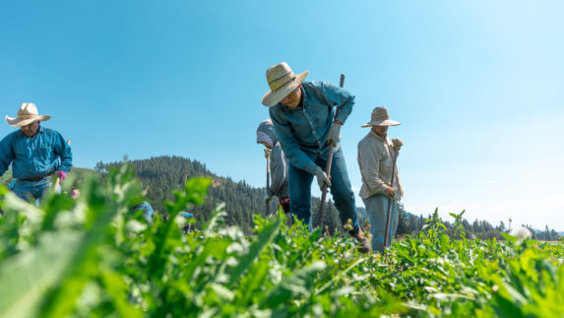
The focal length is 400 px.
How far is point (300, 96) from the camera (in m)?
2.758
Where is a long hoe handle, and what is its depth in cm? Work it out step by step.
Pixel: (327, 168)
Edge pixels: (319, 225), (343, 74)
Size in the image = sqrt((343 - 319)**2 + (225 - 74)**2) = 153 px
True size ~ 105.7 cm
Depth = focal length * true size / size in the image = 400 * 105.7 / 153 = 276.3 cm
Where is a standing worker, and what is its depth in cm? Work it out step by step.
Pixel: (311, 141)
Edge pixels: (283, 62), (360, 251)
Size in the image = sqrt((360 - 283)**2 + (251 - 62)**2) = 204 px
True size ~ 143.2 cm
Depth = focal length * true size / size in the image = 400 * 143.2 / 204 = 280.8 cm
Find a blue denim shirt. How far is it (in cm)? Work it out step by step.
Pixel: (310, 122)
Edge pixels: (288, 159), (334, 85)
Size in the image = sqrt((334 - 288)**2 + (159 - 85)**2) = 87 px
True size ~ 61.8 cm
Depth = focal length * true size / size in the image = 400 * 61.8 / 87 = 284.1 cm
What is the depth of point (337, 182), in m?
2.821
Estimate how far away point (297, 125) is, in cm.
280.6
